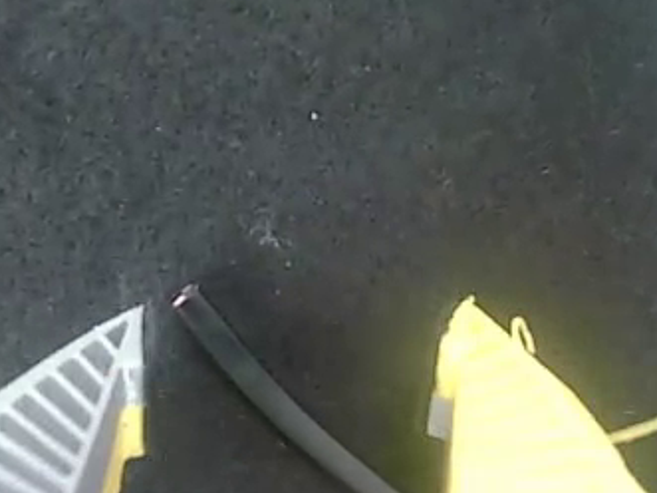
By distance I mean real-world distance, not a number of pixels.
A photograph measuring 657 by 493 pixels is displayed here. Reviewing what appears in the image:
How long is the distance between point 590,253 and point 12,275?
3.51 inches

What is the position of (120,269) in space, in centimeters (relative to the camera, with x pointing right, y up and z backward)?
(-3.1, -0.3, -13.2)

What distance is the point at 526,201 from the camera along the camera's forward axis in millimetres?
144

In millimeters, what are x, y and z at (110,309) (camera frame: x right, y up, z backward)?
(-32, -9, -132)

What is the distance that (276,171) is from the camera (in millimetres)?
135

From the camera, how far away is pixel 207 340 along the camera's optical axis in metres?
0.14

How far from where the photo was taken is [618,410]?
6.01 inches

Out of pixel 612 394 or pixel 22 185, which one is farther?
pixel 612 394

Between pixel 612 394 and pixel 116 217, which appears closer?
pixel 116 217

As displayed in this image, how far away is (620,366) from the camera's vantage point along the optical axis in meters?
0.15

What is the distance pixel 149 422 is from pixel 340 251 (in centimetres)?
3.9

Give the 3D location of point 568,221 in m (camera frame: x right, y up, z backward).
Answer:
(0.037, 0.004, -0.146)

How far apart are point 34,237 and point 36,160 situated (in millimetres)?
11

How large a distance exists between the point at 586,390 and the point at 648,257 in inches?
0.92

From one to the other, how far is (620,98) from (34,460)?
0.336ft

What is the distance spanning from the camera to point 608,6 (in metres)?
0.14

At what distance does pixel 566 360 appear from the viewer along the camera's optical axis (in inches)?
5.88

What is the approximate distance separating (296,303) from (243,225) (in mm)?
15

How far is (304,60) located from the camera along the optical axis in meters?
0.13

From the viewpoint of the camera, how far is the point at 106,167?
129 millimetres
